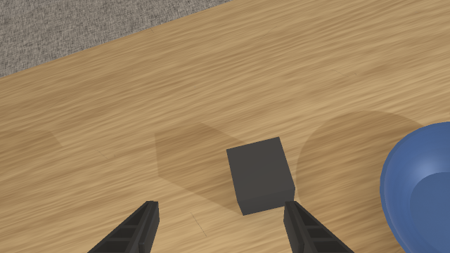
Query: Relative to the gripper's current aim, how far over and up or down is the spot at 1,83?
(A) 10.8 in to the right, then 0.4 in up (B) 10.8 in to the left, then 0.4 in up
Result: (B) 10.8 in to the left, then 0.4 in up
Query: hand lined up w/ the cube to within 2 in?
(A) Yes (B) No
Result: (A) Yes
Query: What left-right shift would put the TCP in line with the spot at 214,135?
Result: 0.3 in to the left
Query: how far sideways is the spot at 437,121 from the tool tip
(A) 7.7 in to the left (B) 7.7 in to the right
Result: (B) 7.7 in to the right
Query: What is the depth gap between the gripper fingertips and the spot at 437,121, along the approach direction only?
(A) 5.4 in (B) 2.5 in
Result: (A) 5.4 in
